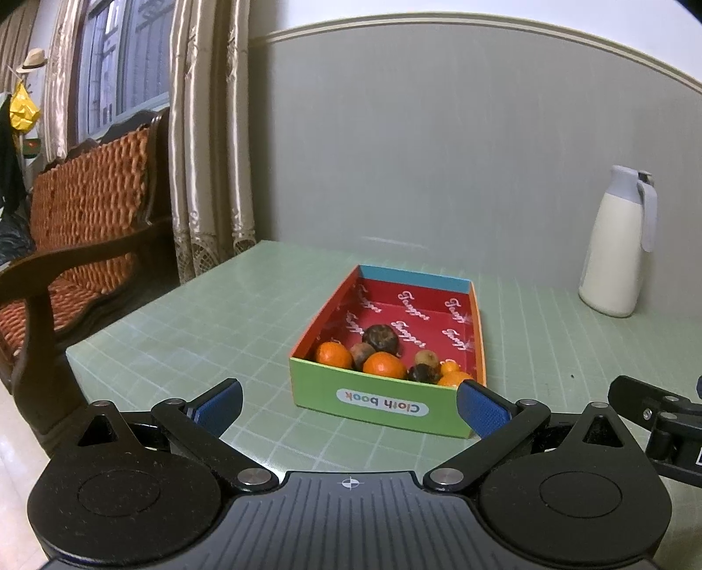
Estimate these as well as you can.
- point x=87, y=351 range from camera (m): 0.34
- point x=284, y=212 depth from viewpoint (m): 0.80
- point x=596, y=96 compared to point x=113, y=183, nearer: point x=596, y=96
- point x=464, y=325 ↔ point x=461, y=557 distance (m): 0.42
